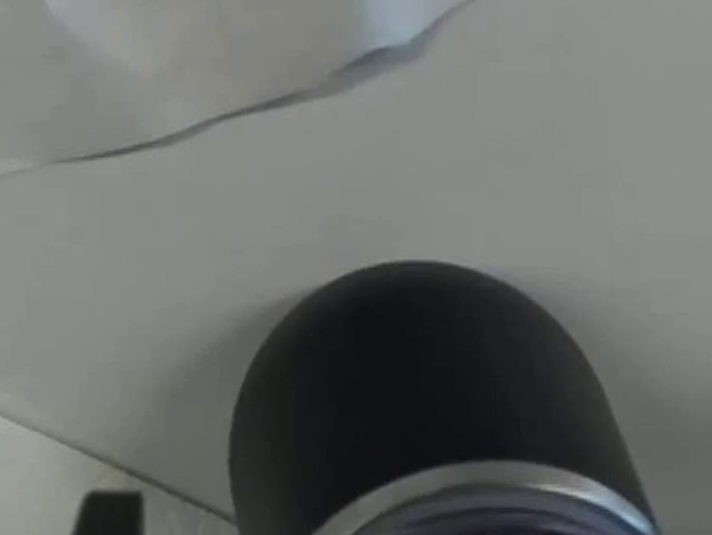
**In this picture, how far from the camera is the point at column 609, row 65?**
approx. 12.2 inches

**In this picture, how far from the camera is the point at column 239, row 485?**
approx. 11.8 inches

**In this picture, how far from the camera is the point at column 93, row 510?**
approx. 5.7 inches

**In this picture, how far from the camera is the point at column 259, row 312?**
approx. 12.7 inches

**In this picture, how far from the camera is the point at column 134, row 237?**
approx. 12.2 inches

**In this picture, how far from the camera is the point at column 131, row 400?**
approx. 13.0 inches

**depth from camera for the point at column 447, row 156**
approx. 12.3 inches

